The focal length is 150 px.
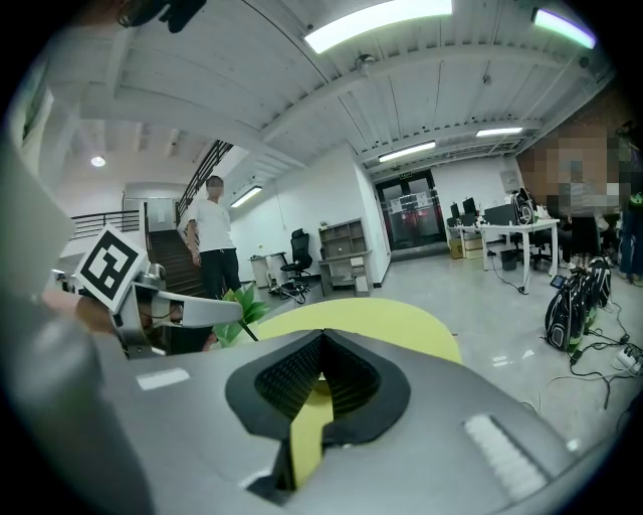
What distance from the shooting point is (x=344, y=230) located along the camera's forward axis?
2741 millimetres

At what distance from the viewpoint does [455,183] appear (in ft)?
10.000

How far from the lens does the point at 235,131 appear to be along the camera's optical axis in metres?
1.477

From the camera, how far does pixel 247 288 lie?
1.085ft

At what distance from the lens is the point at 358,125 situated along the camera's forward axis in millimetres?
2052

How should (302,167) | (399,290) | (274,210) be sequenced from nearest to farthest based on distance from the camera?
(399,290) < (302,167) < (274,210)

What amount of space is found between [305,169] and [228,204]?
105.67 inches

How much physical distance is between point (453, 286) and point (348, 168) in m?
2.618

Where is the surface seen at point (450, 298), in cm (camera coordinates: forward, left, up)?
(153.9, -158.8, -53.8)

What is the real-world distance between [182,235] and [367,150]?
242.69 inches

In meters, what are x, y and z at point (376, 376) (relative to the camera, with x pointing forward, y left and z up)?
(0.067, -0.028, -0.066)

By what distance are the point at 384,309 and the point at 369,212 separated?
2556 millimetres

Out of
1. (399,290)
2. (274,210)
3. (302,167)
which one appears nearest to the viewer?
(399,290)

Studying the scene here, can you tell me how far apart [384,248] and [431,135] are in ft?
8.840

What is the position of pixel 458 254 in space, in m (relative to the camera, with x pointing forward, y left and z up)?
(2.782, -3.063, 0.008)

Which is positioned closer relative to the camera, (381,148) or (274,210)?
(381,148)

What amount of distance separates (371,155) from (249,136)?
2459 millimetres

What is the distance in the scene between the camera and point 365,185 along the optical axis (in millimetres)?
2932

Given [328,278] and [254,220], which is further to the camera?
[254,220]

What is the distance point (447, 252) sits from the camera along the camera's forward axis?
11.222ft

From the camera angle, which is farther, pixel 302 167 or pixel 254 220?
pixel 254 220

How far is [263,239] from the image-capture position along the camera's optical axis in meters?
3.717

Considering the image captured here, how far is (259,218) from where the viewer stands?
3709 mm
